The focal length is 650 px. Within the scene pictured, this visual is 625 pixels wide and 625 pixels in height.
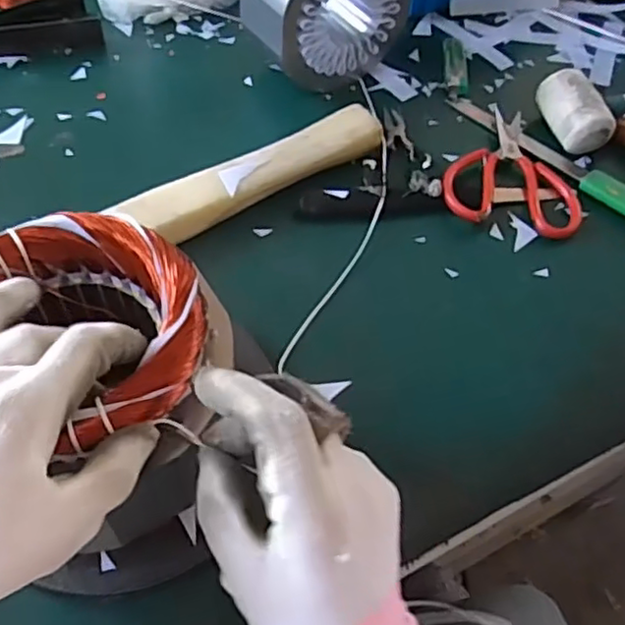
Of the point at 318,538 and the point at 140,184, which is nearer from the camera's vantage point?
the point at 318,538

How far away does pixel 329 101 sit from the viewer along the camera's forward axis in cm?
62.3

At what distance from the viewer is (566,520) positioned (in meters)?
1.105

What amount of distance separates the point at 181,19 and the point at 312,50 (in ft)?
0.630

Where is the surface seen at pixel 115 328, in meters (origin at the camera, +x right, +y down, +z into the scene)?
(-0.083, 0.007, 0.274)

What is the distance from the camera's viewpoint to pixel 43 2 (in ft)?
2.145

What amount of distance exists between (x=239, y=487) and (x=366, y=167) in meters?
0.350

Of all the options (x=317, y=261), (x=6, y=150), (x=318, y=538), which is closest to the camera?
(x=318, y=538)

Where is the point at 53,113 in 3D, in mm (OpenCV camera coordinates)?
(-236, -182, 582)

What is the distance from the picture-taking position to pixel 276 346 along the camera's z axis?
457 mm

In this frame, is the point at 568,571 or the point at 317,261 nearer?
the point at 317,261

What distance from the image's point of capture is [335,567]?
0.796 ft

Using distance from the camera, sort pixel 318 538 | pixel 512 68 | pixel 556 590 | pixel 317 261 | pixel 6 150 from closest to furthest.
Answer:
pixel 318 538, pixel 317 261, pixel 6 150, pixel 512 68, pixel 556 590

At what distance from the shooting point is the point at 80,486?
245mm

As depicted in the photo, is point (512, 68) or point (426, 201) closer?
point (426, 201)

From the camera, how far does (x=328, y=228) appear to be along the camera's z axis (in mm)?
515

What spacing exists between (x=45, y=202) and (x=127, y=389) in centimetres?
31.6

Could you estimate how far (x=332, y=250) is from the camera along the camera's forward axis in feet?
1.656

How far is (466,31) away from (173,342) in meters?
0.559

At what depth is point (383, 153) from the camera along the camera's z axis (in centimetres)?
55.8

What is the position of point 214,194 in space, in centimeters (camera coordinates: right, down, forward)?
(-7.6, -9.2, 49.8)

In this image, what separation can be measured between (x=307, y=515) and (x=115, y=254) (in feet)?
0.553

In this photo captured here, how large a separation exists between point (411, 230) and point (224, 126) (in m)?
0.222
